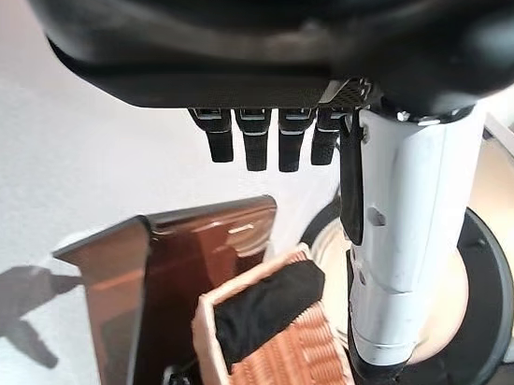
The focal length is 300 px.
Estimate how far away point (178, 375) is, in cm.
34.3
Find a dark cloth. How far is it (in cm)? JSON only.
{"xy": [261, 310], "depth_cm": 35.1}
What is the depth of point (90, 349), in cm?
50.5
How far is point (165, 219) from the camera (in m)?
0.353
